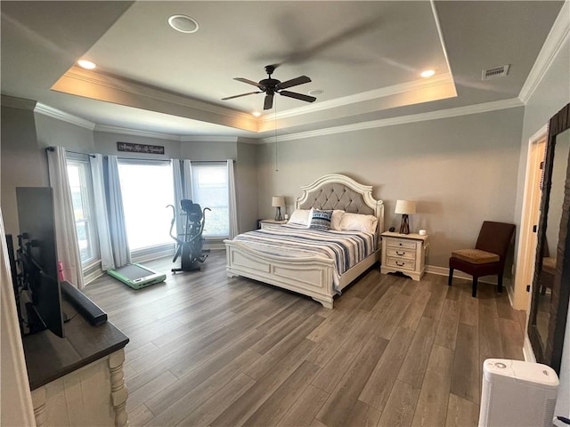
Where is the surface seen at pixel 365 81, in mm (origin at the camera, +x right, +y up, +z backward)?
(1060, 1740, -3363)

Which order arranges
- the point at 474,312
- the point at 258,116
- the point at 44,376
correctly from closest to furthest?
1. the point at 44,376
2. the point at 474,312
3. the point at 258,116

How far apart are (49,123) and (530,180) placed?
237 inches

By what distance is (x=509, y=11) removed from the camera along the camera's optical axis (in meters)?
1.61

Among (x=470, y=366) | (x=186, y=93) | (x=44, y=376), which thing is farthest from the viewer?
(x=186, y=93)

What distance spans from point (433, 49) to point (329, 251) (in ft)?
7.88

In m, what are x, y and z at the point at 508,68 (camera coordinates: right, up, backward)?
(2.09, 1.37, -2.40)

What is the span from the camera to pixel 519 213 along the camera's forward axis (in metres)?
3.26

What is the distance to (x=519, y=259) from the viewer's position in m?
2.93

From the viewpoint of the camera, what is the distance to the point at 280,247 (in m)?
3.58

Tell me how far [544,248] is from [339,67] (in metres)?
2.59

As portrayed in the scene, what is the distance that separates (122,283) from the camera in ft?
13.2

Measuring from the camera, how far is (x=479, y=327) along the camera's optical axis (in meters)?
2.66

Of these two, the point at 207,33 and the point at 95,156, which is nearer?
the point at 207,33

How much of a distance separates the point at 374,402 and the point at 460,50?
280 cm

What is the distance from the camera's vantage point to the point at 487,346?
2.37 m

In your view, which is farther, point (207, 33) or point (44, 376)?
point (207, 33)

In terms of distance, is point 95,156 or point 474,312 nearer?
point 474,312

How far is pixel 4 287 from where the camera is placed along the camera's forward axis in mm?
703

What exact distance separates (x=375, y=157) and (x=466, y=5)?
3.09 meters

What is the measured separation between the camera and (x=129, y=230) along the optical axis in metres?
4.98

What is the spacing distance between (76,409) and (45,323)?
1.38 ft

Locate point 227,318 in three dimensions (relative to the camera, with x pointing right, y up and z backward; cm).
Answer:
(-67, -121, -296)
